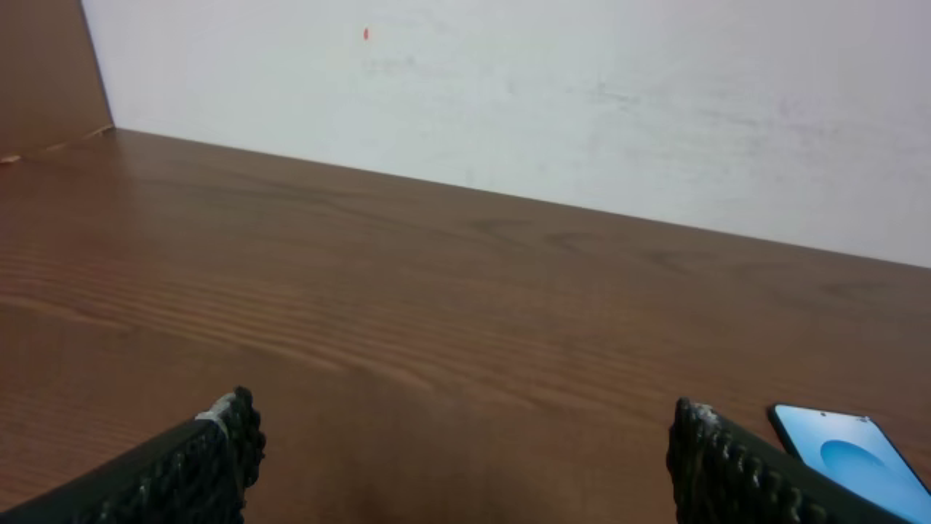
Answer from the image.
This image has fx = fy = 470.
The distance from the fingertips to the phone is 34.4cm.
